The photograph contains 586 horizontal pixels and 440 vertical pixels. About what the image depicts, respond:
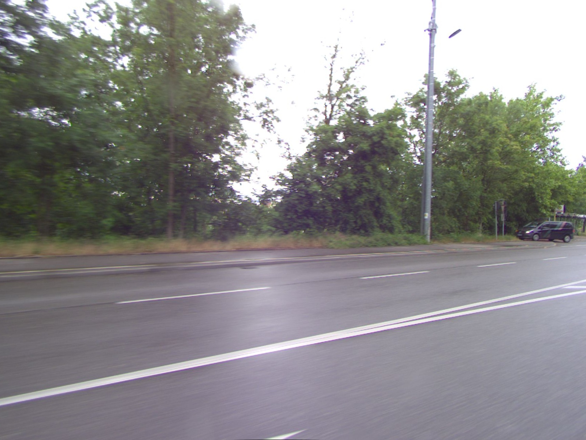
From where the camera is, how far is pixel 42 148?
11.3 meters

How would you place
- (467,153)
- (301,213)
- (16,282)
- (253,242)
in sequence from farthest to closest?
(467,153) → (301,213) → (253,242) → (16,282)

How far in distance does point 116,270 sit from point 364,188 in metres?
14.1

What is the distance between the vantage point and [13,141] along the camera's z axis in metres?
11.6

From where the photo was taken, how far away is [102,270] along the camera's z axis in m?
8.86

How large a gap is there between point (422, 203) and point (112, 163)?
57.2ft

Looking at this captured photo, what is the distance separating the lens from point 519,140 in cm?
2861

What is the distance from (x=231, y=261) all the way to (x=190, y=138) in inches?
231

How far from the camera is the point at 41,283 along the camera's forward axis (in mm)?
7459

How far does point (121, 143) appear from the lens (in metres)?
13.9

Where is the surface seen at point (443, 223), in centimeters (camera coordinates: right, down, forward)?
(1033, 21, 2524)

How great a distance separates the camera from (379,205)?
21.7 m

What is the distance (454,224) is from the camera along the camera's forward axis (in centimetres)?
2715

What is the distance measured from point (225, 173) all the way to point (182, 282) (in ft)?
30.9

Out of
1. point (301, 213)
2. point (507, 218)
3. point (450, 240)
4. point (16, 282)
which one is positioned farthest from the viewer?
point (507, 218)

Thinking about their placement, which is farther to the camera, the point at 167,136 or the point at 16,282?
the point at 167,136

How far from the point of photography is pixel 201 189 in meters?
15.4

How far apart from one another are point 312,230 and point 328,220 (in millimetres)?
2016

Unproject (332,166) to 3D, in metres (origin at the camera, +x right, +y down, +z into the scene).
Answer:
(2.08, -2.71, 19.17)

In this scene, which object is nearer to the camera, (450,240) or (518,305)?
(518,305)

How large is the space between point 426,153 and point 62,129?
19.1m

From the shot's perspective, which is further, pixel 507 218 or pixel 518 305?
pixel 507 218

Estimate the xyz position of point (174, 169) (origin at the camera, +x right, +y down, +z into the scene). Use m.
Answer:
(-4.63, -1.87, 13.88)
